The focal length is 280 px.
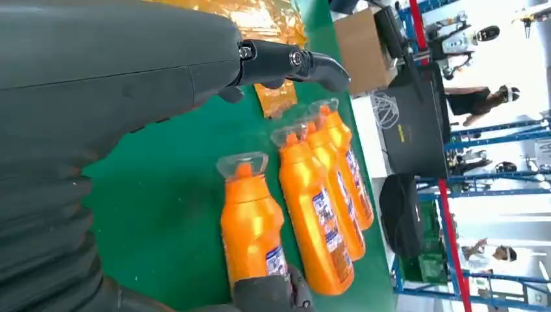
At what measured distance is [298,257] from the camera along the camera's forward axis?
1.447ft

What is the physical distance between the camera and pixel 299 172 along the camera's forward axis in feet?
1.318

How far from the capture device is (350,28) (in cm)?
68.9

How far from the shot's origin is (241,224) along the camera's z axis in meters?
0.285

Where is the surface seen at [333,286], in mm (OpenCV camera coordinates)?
(77, 188, 404)

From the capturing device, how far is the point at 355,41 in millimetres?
692

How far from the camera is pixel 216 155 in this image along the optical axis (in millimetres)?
339

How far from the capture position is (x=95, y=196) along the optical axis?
224 millimetres

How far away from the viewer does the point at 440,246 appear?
207.3 cm

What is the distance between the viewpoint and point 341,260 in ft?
1.370

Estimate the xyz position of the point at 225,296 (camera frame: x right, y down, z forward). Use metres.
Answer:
(-0.064, 0.159, 0.317)
